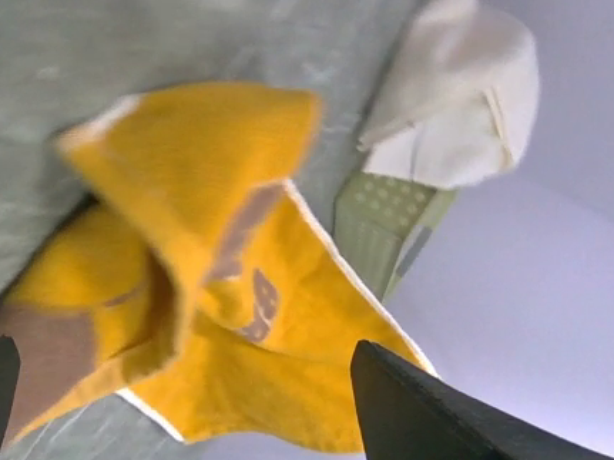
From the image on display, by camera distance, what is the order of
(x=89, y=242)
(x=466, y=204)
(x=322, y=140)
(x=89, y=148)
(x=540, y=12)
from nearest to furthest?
(x=89, y=148), (x=89, y=242), (x=322, y=140), (x=540, y=12), (x=466, y=204)

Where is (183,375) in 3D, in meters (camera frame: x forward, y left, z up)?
(0.451, 0.094, -0.110)

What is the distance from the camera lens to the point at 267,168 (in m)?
0.230

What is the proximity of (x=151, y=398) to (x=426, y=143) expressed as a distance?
0.347m

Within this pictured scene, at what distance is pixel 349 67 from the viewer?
44.2cm

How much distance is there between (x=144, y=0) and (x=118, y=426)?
1.009 ft

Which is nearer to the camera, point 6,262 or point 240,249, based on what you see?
point 6,262

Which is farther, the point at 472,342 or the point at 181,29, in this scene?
the point at 472,342

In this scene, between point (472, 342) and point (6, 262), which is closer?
point (6, 262)

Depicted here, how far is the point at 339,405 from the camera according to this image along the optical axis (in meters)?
0.457

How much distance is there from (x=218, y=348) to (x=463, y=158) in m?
0.313

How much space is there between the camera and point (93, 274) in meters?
0.221

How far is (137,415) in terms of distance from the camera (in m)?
0.436

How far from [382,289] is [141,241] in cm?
54.4

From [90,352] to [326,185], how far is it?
37.6 centimetres

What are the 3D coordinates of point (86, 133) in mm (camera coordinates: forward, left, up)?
(199, 74, 33)

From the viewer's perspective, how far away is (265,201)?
0.804 ft

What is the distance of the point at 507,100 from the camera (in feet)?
1.997

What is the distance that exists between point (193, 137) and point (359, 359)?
0.354ft

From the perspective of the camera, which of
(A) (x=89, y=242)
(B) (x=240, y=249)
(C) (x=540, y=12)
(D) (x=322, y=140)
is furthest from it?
(C) (x=540, y=12)

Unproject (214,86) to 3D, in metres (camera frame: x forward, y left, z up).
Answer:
(0.240, 0.036, 0.055)

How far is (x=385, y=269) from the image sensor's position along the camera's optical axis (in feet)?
2.254

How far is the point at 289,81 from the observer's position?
0.356 meters
